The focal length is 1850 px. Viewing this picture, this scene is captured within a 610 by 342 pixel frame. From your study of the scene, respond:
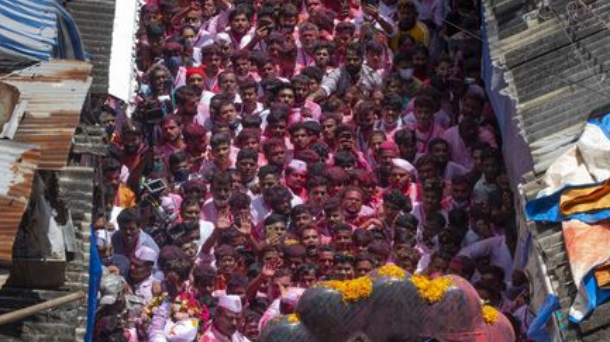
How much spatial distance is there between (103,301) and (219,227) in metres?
1.41

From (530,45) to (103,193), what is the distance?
3.43 metres

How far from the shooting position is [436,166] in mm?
14806

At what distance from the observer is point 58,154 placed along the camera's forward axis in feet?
36.5

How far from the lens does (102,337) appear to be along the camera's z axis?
13.3 meters

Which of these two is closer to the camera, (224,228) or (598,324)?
(598,324)

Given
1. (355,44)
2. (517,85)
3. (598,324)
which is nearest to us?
(598,324)

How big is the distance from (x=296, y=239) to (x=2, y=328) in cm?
349

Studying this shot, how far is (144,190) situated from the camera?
1494cm

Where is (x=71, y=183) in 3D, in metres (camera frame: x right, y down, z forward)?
(-1.64, 0.09, 12.96)

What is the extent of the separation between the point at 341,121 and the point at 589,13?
2.53 m

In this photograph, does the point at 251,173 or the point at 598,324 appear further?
the point at 251,173

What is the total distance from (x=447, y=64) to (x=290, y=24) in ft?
5.21

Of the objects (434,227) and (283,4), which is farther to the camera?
(283,4)

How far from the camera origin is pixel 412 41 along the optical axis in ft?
54.1

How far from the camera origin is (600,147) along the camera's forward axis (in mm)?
12108

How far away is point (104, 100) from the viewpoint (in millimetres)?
15039

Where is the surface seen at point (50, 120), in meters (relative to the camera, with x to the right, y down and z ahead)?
(-1.58, -0.31, 11.41)

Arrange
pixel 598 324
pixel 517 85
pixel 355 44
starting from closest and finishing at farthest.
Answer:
pixel 598 324, pixel 517 85, pixel 355 44

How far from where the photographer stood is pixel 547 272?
11.7 metres

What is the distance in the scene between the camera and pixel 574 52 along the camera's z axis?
44.6 feet

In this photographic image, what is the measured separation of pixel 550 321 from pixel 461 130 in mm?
3763

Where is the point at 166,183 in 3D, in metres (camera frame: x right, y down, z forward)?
(-1.13, 0.10, 15.11)
